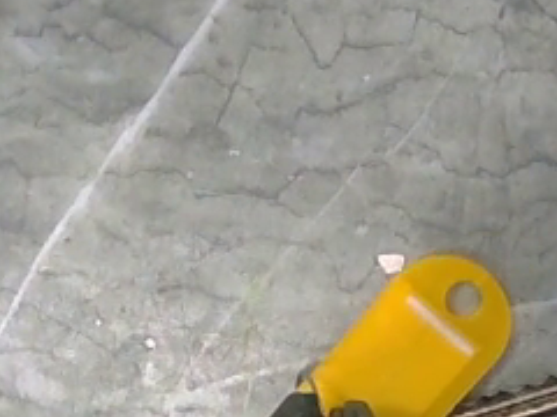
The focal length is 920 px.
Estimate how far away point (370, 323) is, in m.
0.152
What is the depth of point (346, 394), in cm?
15.3
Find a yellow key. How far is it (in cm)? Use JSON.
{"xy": [428, 339], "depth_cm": 14.9}
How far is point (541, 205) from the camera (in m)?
0.147
